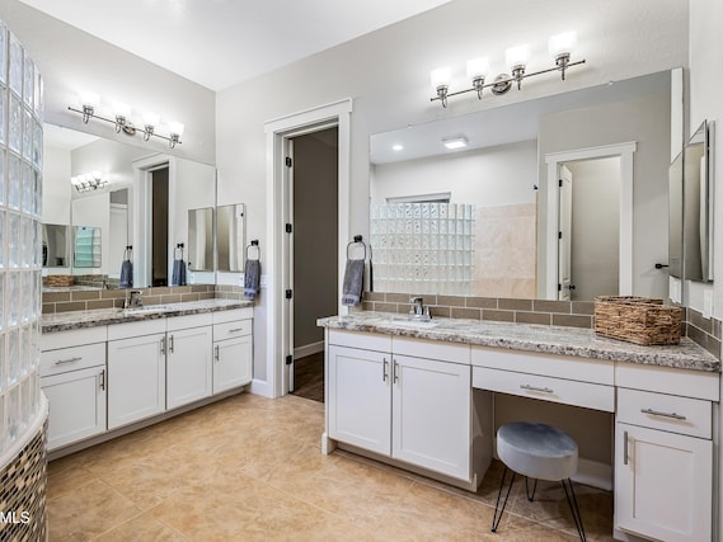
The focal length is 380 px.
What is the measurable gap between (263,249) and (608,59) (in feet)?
9.23

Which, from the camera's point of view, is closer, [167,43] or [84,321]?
[84,321]

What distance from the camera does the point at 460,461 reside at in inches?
79.9

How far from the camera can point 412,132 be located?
108 inches

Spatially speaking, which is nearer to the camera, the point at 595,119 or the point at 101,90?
the point at 595,119

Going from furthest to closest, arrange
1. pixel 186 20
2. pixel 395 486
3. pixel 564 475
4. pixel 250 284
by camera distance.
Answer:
1. pixel 250 284
2. pixel 186 20
3. pixel 395 486
4. pixel 564 475

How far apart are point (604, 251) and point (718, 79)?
909 mm

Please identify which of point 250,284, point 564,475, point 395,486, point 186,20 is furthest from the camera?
point 250,284

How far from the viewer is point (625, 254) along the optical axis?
7.00 ft

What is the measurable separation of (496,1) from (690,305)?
2.08 m

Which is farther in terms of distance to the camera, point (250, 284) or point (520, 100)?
point (250, 284)

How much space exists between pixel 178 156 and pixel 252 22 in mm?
1416

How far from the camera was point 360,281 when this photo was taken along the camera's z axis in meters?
2.86

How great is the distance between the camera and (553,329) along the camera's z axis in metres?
2.20

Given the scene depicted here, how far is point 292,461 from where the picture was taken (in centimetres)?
241

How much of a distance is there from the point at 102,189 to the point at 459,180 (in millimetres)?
2729

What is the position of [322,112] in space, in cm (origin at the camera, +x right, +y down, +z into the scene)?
(-34, -133, 319)

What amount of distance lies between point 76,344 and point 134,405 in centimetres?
61

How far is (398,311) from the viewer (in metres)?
2.81

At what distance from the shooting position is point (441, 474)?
214 centimetres

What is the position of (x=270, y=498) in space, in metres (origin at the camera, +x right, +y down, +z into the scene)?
(-0.49, 1.21, 2.02)

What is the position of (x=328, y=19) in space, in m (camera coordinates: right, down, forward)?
(-0.25, -1.83, 2.78)

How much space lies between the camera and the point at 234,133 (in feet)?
12.3
